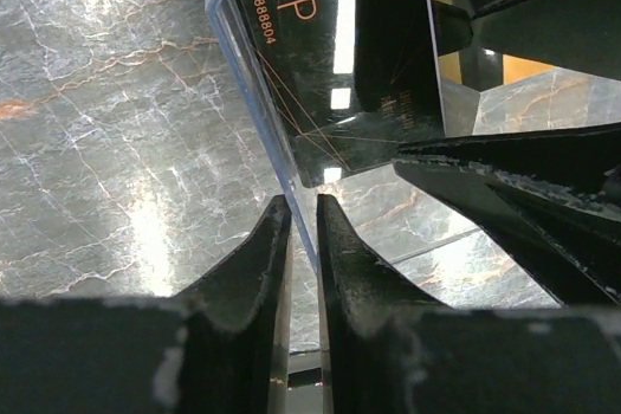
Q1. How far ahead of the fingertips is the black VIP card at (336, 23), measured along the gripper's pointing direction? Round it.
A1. 3cm

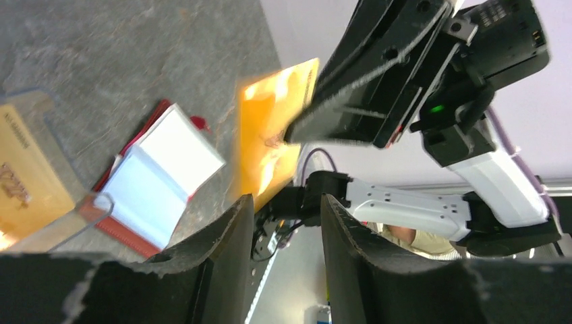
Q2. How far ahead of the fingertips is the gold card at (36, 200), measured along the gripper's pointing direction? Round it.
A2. 3cm

